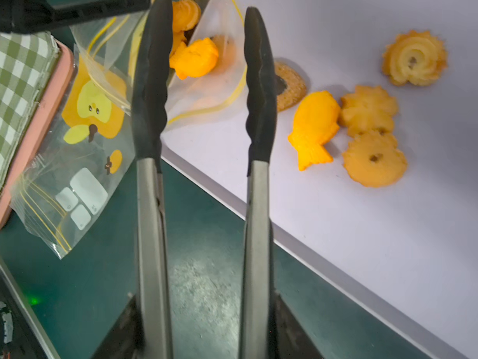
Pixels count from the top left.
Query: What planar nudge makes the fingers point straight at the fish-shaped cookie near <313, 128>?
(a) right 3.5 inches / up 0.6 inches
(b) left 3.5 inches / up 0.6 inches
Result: a
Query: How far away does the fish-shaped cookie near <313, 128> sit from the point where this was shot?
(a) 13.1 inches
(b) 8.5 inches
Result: b
